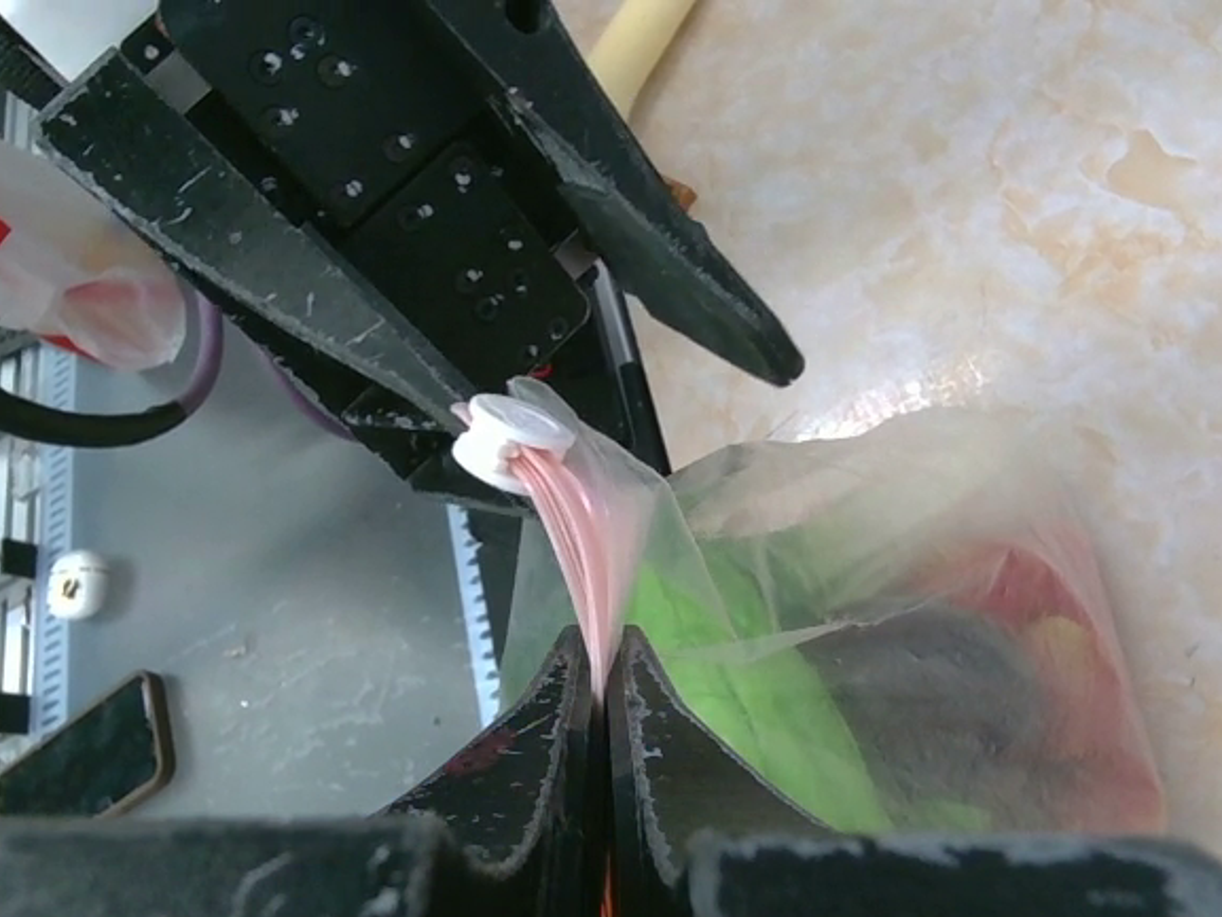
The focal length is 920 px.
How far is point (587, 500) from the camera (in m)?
0.14
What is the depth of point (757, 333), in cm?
14.9
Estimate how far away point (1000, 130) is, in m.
0.42
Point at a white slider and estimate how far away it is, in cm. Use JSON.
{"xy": [507, 424], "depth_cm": 13.7}
